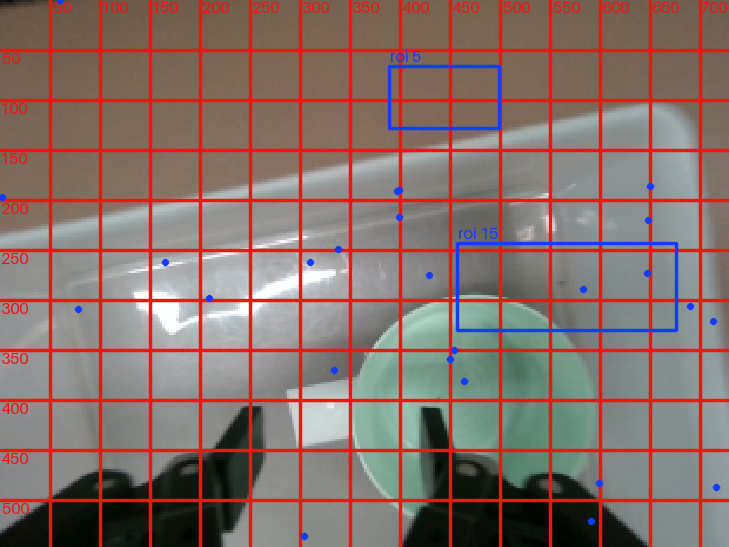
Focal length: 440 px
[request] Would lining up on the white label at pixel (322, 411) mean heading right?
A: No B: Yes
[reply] A
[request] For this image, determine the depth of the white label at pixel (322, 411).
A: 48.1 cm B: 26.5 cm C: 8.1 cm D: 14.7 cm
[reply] B
